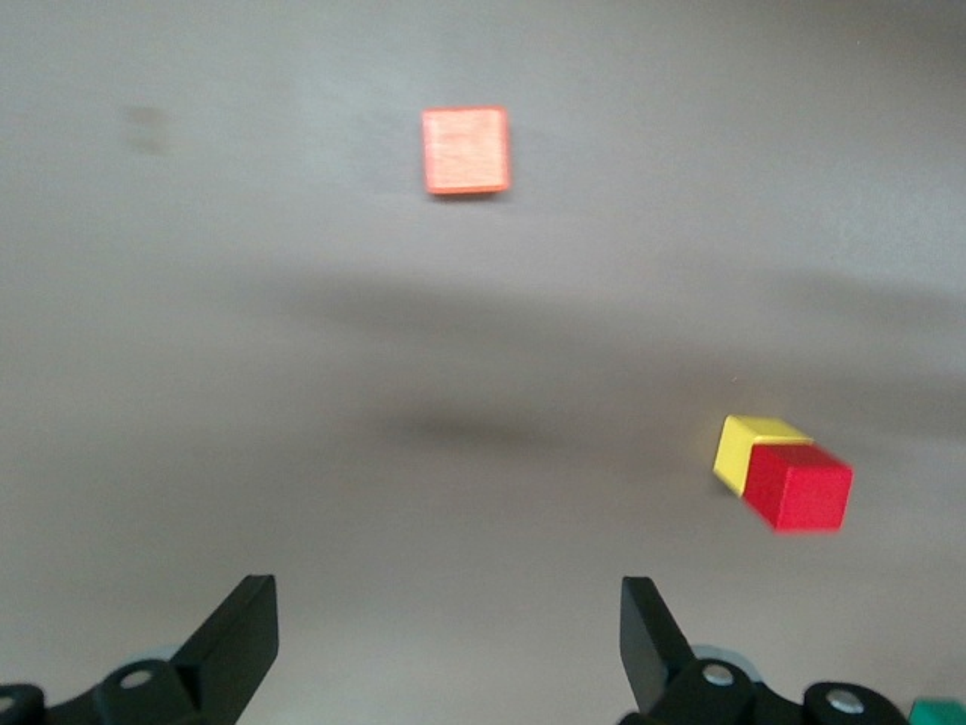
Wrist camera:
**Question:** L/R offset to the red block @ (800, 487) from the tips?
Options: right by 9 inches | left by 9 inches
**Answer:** right by 9 inches

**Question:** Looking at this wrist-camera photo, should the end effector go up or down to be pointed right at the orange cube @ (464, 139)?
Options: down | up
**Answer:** up

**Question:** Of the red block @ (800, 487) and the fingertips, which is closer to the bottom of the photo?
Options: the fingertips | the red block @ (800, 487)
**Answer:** the fingertips

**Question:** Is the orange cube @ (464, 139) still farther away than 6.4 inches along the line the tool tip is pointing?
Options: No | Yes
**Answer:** Yes

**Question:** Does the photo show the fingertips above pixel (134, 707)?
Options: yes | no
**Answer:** yes

